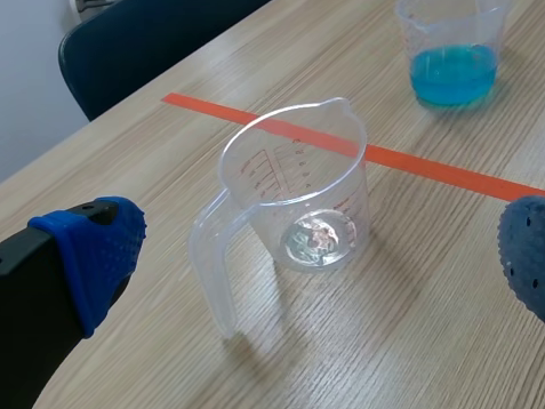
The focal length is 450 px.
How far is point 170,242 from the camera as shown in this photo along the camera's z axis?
378 millimetres

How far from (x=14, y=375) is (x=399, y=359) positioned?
220 mm

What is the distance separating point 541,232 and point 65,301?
3.72 inches

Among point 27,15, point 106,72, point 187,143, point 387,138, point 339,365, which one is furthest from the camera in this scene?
point 27,15

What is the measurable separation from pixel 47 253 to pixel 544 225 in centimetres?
9.5

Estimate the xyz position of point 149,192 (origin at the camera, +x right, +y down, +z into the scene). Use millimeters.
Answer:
(-119, -12, 439)

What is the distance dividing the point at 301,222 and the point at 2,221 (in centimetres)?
36.9

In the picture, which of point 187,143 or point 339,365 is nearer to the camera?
point 339,365

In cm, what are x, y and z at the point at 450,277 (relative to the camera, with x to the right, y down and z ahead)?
(11.3, 4.6, 28.2)

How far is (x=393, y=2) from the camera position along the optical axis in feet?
1.989

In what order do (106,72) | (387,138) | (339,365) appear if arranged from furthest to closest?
(106,72) → (387,138) → (339,365)

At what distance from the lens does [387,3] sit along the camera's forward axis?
609 mm

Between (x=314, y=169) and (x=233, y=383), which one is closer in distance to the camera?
(x=233, y=383)

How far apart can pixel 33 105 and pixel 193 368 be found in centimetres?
179.9

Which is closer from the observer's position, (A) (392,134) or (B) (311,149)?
(B) (311,149)

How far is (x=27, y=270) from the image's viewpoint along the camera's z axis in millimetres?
78

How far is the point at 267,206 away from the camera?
24.3 cm

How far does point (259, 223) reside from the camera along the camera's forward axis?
0.265 metres

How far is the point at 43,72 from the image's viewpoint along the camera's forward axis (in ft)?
6.279

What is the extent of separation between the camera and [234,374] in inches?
10.85

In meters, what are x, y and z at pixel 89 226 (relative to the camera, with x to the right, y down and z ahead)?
(-0.037, 0.004, 0.092)

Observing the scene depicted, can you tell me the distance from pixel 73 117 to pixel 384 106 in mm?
1859

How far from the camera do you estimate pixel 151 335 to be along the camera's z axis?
1.032ft
